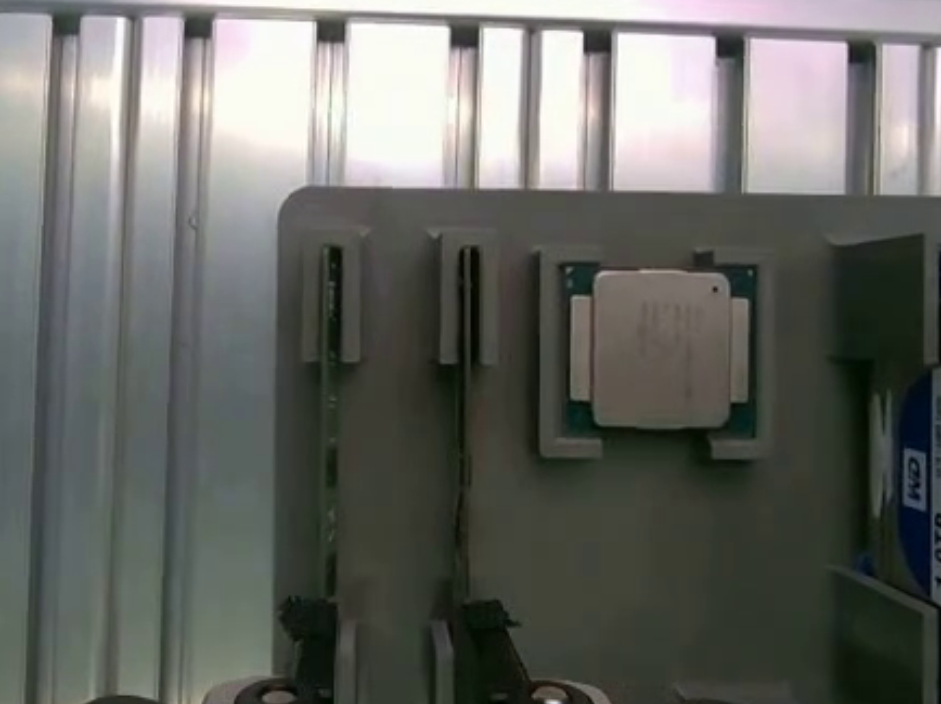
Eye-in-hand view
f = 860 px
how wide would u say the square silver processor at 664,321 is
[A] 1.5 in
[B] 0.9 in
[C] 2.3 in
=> [A]
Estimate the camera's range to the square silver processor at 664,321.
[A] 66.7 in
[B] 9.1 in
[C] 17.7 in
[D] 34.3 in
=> [B]
